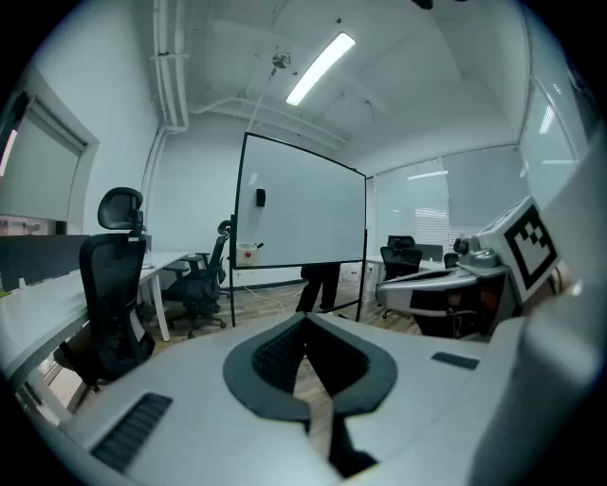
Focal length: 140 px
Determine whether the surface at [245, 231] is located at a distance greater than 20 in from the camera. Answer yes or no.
Yes.
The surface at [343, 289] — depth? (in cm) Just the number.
281.8
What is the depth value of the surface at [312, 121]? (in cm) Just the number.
260.8
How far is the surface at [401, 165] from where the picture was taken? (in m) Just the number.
2.113
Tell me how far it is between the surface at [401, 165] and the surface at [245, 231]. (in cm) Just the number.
282.3
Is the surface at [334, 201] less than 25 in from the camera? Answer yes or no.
No.
